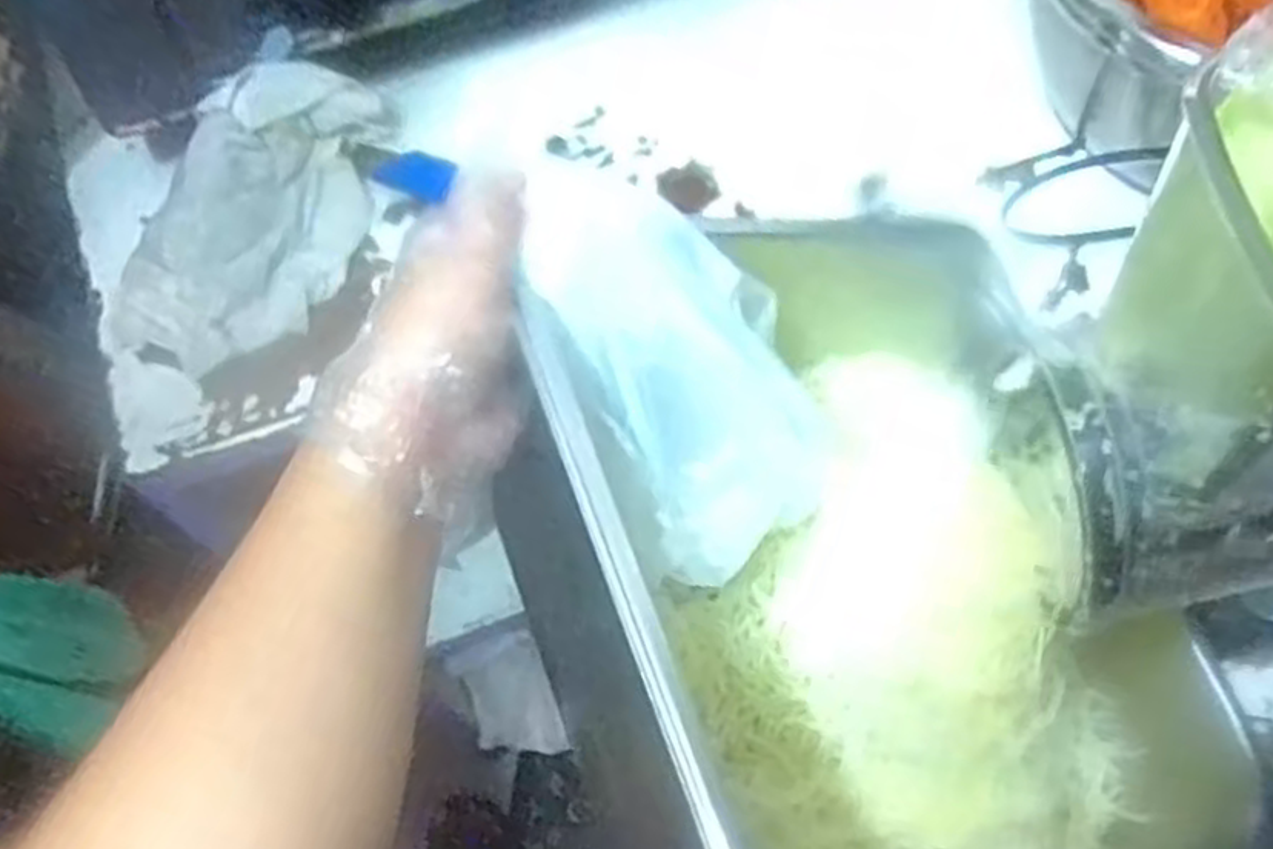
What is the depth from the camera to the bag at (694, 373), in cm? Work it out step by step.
Opposite edges: (529, 164), (740, 568)
Real size parallel to the image plane ≈ 18.1 cm
Size in pixels = √((740 - 529)² + (568 - 164)²) = 456 px
Focal length ≈ 1070 px
Depth = focal length · real size / size in pixels = 1070 · 18.1 / 456 = 42.5 cm
